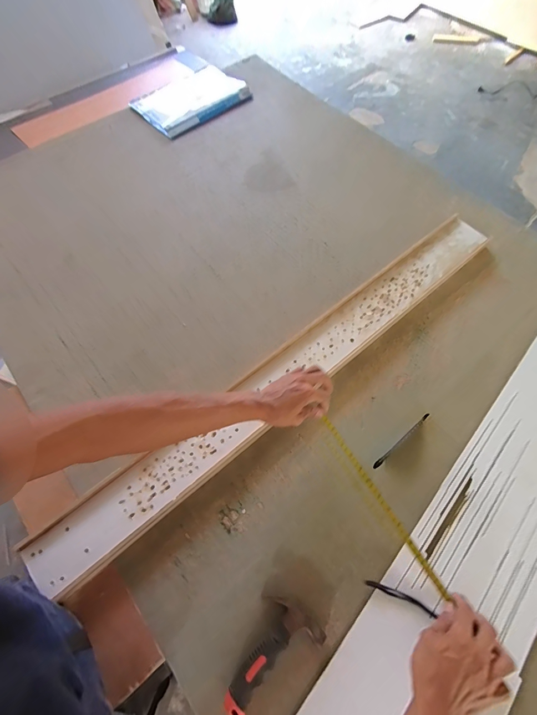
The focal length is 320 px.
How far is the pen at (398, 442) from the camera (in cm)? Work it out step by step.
Edge pixels: (372, 468), (428, 413)
Actual size parallel to the image plane ≈ 15.3 cm
Size in the image = √((428 - 372)² + (468 - 413)²) = 78 px
Distance from the camera = focal length × actual size / size in the image = 320 × 15.3 / 78 = 62.8 cm
